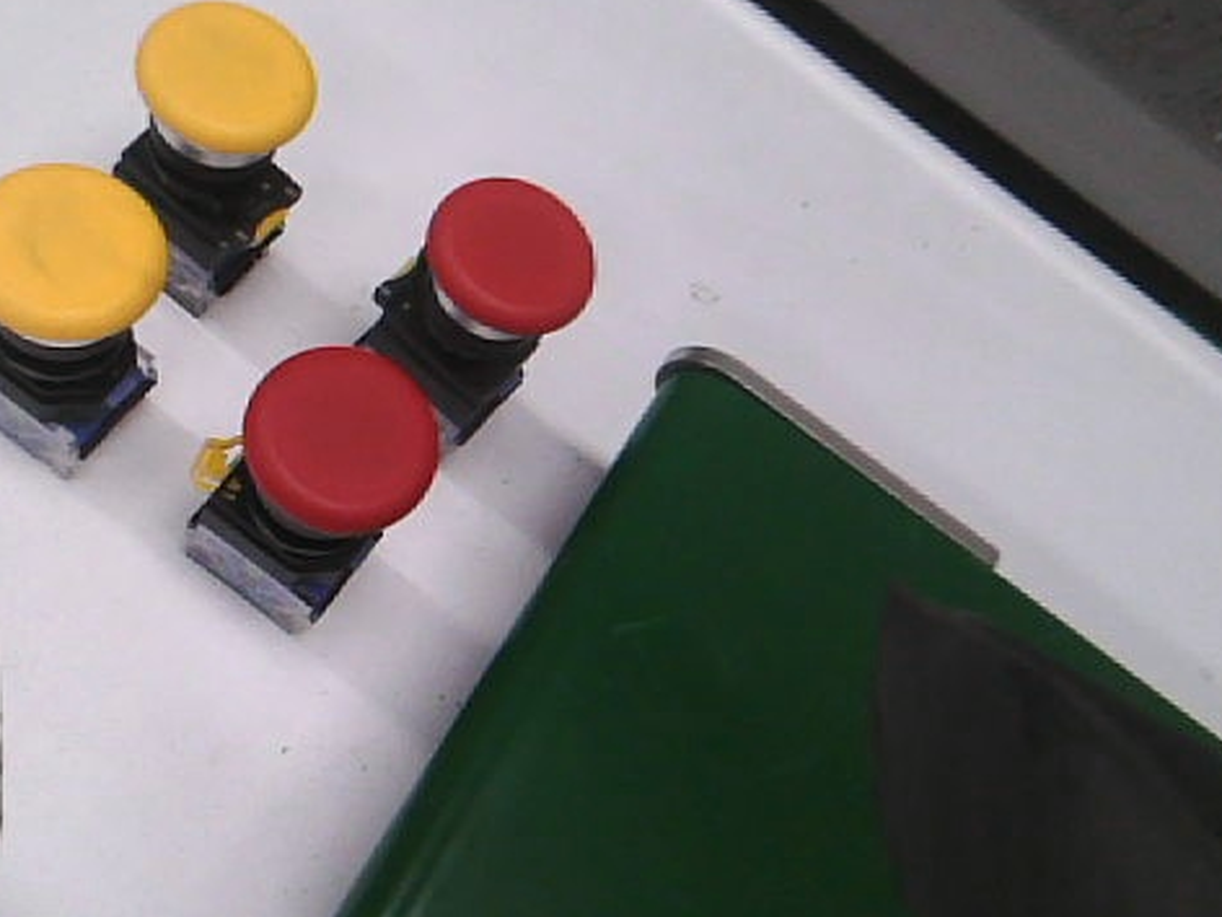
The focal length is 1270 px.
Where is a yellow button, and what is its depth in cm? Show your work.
Location: (229, 76)
Edge pixels: (138, 77), (314, 77)
Apparent size = 314 - 138 = 176 px
Physical size ≈ 3.7 cm
Distance from the camera = focal length · physical size / apparent size = 1270 · 3.7 / 176 = 26.7 cm
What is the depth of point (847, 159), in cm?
41.6
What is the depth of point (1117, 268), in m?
0.438
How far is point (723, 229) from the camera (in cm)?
38.8
